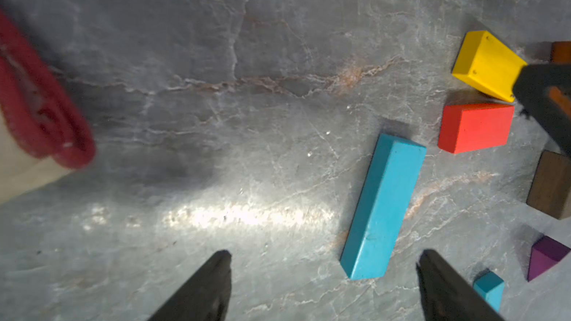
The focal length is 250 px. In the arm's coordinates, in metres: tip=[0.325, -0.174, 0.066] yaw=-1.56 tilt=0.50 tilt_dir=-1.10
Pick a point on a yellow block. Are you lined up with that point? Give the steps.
Yellow block: pixel (488, 65)
Where the gripper would land: (281, 199)
Offset right in the image: about 0.139 m
Offset up in the image: about 0.069 m
Image right, in the arm's axes = (cos(yaw), sin(yaw)) = (cos(-1.56), sin(-1.56)) = (0.011, -1.000)
Image up, in the arm's axes = (-sin(yaw), cos(yaw)) = (1.000, 0.011)
Move = offset right * image right + offset up * image up = 0.139 * (0.011, -1.000) + 0.069 * (1.000, 0.011) = (0.071, -0.138) m
New position = tip + move = (0.325, -0.174) + (0.071, -0.138) = (0.396, -0.312) m
Length of the move = sqrt(0.071^2 + (-0.138)^2) = 0.155 m
Lined up (within 0.02 m)? 0.155 >= 0.02, so no
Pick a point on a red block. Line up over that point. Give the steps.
Red block: pixel (475, 126)
Where the gripper would land: (281, 199)
Offset right in the image: about 0.135 m
Offset up in the image: about 0.030 m
Image right, in the arm's axes = (cos(yaw), sin(yaw)) = (cos(-1.56), sin(-1.56)) = (0.011, -1.000)
Image up, in the arm's axes = (-sin(yaw), cos(yaw)) = (1.000, 0.011)
Move = offset right * image right + offset up * image up = 0.135 * (0.011, -1.000) + 0.030 * (1.000, 0.011) = (0.031, -0.135) m
New position = tip + move = (0.325, -0.174) + (0.031, -0.135) = (0.356, -0.309) m
Length of the move = sqrt(0.031^2 + (-0.135)^2) = 0.139 m
Lined up to begin with (within 0.02 m)? 0.139 >= 0.02, so no
